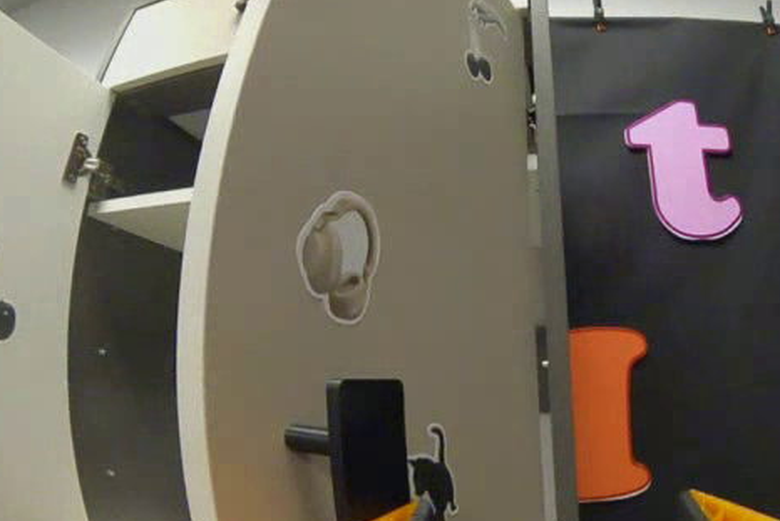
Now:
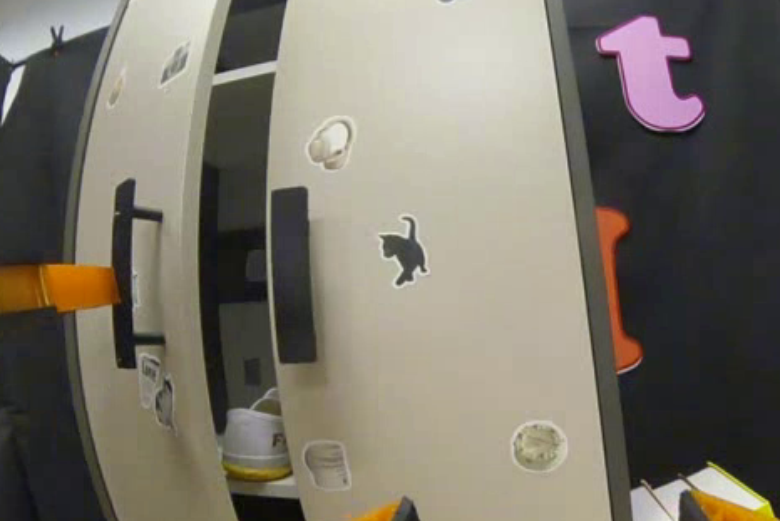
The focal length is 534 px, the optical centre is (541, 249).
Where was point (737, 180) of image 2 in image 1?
[772, 295]
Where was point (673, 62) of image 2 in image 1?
[710, 157]
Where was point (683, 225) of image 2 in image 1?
[708, 347]
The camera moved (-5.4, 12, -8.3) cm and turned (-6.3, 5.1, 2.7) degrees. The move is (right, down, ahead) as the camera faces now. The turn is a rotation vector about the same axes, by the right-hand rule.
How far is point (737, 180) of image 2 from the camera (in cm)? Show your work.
Match in image 1: (772, 295)
Lens distortion: too large to triangulate
Estimated depth ≈ 90.5 cm
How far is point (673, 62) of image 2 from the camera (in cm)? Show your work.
Match in image 1: (710, 157)
Lens distortion: too large to triangulate
Estimated depth ≈ 96.6 cm
